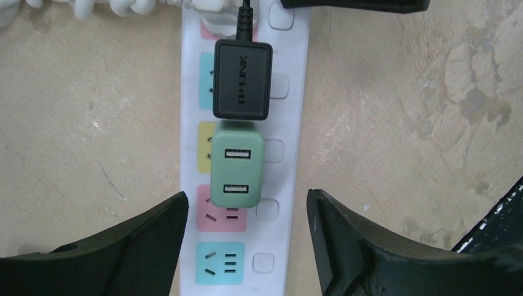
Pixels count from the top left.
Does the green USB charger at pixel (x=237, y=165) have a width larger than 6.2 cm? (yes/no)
No
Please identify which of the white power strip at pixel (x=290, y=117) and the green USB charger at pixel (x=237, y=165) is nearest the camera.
Of the white power strip at pixel (x=290, y=117) and the green USB charger at pixel (x=237, y=165), the shallower in depth is the green USB charger.
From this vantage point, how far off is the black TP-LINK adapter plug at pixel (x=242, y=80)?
The distance from the camera to the black TP-LINK adapter plug at pixel (x=242, y=80) is 12.0 cm.
